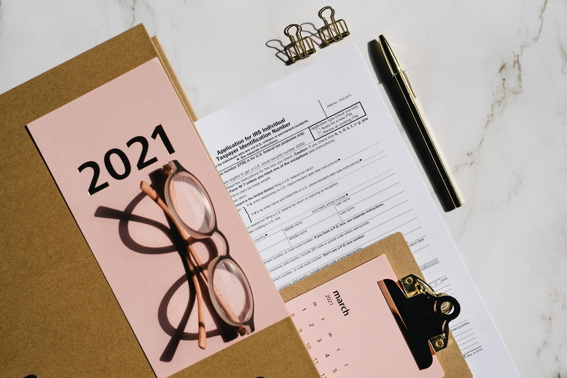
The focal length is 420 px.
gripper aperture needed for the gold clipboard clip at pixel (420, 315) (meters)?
The physical width of the gold clipboard clip at pixel (420, 315) comes out to 0.071 metres.
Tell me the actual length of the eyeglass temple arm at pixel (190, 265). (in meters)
The longest side of the eyeglass temple arm at pixel (190, 265) is approximately 0.128 metres.
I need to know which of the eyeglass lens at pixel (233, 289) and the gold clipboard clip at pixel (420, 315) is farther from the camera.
Measured from the camera, the farther of the eyeglass lens at pixel (233, 289) and the gold clipboard clip at pixel (420, 315) is the gold clipboard clip.
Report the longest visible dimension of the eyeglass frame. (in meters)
The real-world length of the eyeglass frame comes to approximately 0.135 metres.
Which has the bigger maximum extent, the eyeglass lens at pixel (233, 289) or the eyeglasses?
In reality, between the eyeglass lens at pixel (233, 289) and the eyeglasses, the bigger object is the eyeglasses.
